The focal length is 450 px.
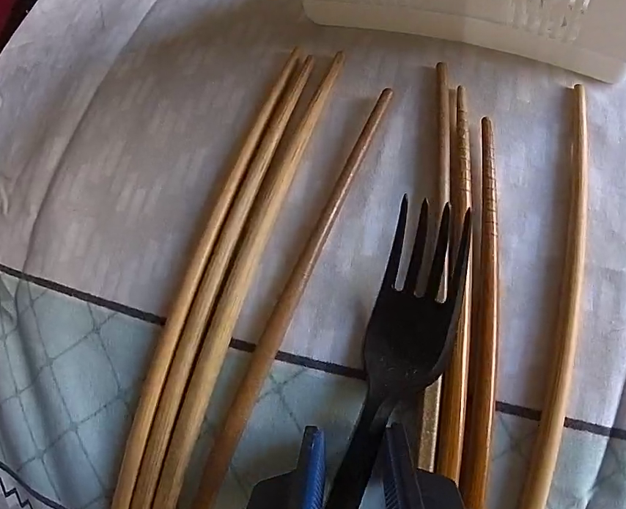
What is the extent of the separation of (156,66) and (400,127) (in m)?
0.116

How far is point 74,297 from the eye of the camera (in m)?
0.158

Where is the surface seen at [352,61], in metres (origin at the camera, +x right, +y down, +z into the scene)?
(0.014, -0.075, 0.162)

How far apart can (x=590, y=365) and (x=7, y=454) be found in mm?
223

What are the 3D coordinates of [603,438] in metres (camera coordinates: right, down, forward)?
(0.086, 0.051, 0.105)

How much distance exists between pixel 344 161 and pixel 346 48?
0.053 metres

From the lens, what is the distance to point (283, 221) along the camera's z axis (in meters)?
0.147

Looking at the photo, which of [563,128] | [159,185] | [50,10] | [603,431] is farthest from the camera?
[50,10]

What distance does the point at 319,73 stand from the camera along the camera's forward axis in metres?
0.163

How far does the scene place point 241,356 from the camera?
137mm

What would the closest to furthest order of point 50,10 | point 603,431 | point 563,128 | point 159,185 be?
point 603,431, point 563,128, point 159,185, point 50,10

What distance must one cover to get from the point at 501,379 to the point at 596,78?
0.119 metres

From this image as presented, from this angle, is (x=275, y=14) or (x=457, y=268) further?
(x=275, y=14)

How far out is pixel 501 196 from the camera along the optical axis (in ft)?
0.440

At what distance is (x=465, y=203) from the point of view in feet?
0.432

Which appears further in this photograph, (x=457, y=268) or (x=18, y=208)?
(x=18, y=208)

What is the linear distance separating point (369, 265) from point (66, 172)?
0.463 feet

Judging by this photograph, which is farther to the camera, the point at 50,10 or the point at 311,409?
the point at 50,10

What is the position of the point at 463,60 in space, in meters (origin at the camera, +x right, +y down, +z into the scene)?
(0.054, -0.075, 0.152)

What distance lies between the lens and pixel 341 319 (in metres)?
0.133

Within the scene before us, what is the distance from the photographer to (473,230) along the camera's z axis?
131 millimetres

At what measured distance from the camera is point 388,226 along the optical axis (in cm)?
13.9

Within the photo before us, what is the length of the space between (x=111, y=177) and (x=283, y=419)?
0.118 m
